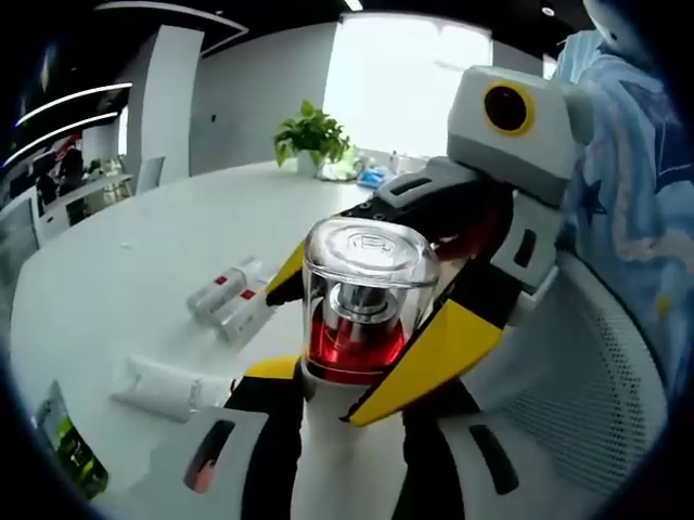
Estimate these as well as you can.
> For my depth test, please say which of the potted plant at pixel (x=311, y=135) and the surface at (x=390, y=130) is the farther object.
the surface at (x=390, y=130)
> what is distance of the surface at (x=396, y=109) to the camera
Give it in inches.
77.0 in
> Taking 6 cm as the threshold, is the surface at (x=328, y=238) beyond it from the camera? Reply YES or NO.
YES
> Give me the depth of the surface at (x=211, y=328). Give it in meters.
0.215 m
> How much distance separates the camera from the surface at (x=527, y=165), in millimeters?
77 mm
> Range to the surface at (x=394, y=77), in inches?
70.9 in
